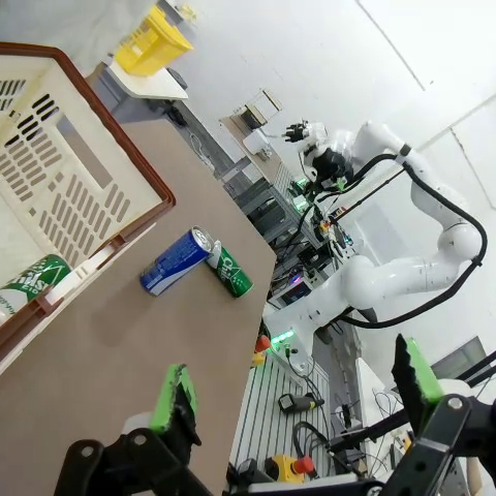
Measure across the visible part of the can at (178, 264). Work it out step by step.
Actual size ≈ 5.0 cm
Opposite edges: (166, 249), (186, 273)
Size in the image = √((186 − 166)² + (273 − 249)²) = 31 px
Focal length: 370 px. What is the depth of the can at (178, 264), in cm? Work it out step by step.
Depth = focal length × actual size ÷ size in the image = 370 × 5.0 ÷ 31 = 59.7 cm
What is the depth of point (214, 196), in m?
1.09
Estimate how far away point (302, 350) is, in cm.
117.3
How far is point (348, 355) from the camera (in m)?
4.13
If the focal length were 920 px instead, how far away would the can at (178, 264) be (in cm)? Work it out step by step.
Depth = focal length × actual size ÷ size in the image = 920 × 5.0 ÷ 31 = 148.4 cm
